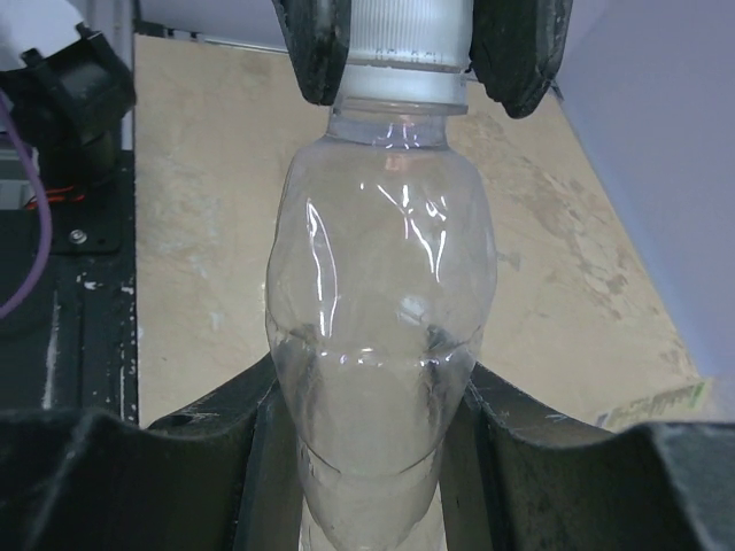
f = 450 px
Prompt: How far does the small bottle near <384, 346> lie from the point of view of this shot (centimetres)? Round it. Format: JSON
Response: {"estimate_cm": 8}

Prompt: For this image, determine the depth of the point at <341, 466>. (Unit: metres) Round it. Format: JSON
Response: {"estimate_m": 0.09}

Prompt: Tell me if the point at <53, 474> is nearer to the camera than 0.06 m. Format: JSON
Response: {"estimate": true}

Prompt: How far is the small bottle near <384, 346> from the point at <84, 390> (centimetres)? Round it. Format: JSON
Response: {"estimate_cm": 39}

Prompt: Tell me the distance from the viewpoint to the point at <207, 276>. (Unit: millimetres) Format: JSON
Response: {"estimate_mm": 455}

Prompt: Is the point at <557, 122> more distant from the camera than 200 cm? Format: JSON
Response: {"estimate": false}

